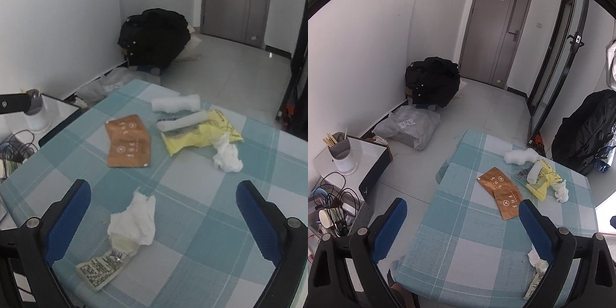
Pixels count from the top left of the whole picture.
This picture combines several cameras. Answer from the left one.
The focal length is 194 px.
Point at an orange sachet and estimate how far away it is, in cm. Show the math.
Pixel: (129, 140)
Endpoints: (109, 143), (150, 139)
Size in pixels = sqrt((150 - 109)^2 + (143 - 139)^2) = 41 px
Physical size ≈ 6.6 cm
Distance = focal length * physical size / size in pixels = 194 * 6.6 / 41 = 31.2 cm
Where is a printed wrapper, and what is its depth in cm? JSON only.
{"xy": [103, 266], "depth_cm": 16.2}
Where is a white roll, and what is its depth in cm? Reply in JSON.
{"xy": [182, 123], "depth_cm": 30.7}
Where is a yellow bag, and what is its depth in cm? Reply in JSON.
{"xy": [203, 136], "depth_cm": 29.1}
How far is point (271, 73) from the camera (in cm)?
149.2
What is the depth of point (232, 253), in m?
0.18
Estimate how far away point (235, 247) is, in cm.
18.2
